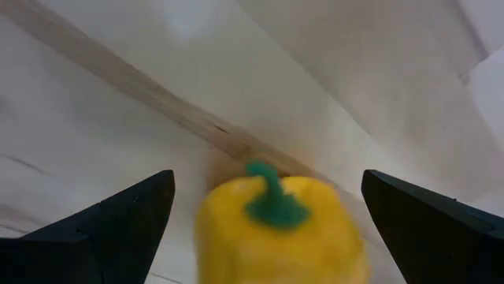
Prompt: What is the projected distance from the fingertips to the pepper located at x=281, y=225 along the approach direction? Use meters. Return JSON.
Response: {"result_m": 0.007}

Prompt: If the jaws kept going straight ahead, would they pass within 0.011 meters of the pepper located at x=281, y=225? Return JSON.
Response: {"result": false}

